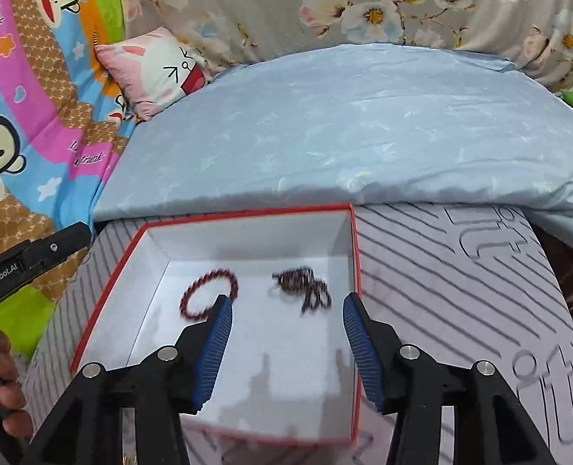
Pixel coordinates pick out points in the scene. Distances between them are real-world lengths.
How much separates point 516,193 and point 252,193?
1.096 ft

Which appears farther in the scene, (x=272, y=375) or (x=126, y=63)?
(x=126, y=63)

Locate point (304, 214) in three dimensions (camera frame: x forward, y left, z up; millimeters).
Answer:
(236, -16, 16)

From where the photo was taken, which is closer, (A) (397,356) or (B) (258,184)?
(A) (397,356)

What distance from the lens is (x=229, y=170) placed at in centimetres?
37.0

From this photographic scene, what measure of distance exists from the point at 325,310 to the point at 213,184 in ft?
0.740

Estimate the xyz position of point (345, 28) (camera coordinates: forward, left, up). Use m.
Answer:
(0.745, -0.209, 0.728)

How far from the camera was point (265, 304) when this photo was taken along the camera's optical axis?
0.806 ft

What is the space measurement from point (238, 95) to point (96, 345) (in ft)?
2.208

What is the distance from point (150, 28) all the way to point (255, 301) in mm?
1130

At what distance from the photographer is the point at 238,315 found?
0.243m

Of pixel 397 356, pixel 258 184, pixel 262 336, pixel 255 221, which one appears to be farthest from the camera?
pixel 258 184

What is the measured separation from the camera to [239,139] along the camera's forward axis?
1.437 ft

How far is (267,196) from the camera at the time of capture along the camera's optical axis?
318 mm

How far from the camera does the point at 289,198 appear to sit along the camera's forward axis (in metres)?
0.312

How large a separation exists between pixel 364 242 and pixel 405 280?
0.061 meters

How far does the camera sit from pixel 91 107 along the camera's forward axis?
552 mm

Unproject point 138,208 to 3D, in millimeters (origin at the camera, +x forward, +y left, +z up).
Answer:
(375, 229, 38)

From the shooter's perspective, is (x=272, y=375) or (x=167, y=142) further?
(x=167, y=142)

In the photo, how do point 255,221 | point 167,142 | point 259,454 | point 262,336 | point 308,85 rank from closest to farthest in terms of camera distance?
point 259,454 → point 262,336 → point 255,221 → point 167,142 → point 308,85

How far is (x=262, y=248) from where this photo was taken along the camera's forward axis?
10.77 inches

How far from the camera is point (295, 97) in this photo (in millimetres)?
546

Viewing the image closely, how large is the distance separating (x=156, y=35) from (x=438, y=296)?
1.126 m
